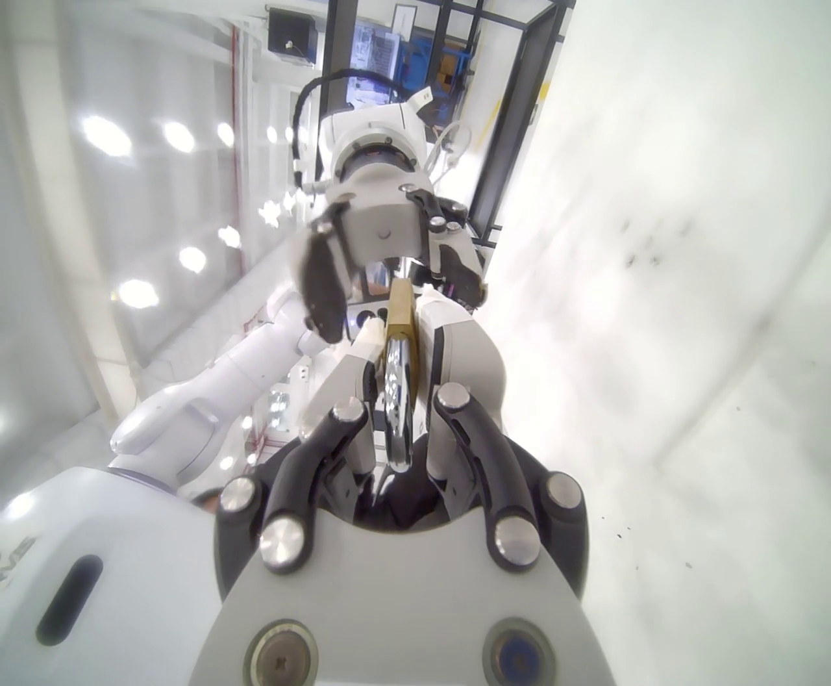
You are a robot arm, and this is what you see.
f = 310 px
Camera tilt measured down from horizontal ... 8°
